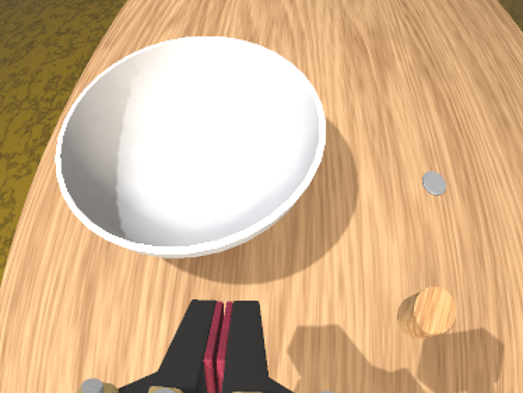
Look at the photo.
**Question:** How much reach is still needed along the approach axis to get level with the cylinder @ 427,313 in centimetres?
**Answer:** About 4.2 centimetres.

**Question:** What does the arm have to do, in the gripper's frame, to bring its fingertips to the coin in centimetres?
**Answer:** You'd move 12.6 centimetres to the right, 2.3 centimetres up and 11.4 centimetres forward.

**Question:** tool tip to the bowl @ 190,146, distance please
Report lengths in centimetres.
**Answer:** Approximately 13.8 centimetres.

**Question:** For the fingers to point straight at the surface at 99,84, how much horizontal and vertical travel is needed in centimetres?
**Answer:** The move is 8.2 centimetres to the left and 8.5 centimetres up.

